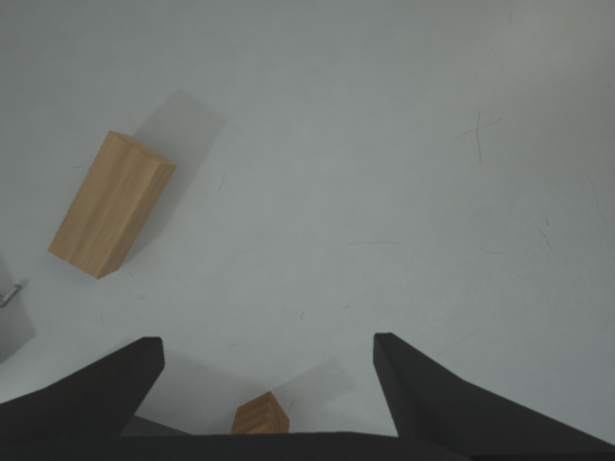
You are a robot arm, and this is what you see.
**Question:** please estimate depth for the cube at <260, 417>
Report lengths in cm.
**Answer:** 16.4 centimeters.

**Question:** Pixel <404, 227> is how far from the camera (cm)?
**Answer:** 16.6 centimeters.

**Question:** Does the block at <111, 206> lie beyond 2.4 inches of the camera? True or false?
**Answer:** True.

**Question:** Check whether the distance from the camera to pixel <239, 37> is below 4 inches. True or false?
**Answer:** False.

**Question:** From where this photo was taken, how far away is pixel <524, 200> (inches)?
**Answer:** 6.5 inches.

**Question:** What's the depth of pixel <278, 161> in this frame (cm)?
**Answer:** 15.8 centimeters.

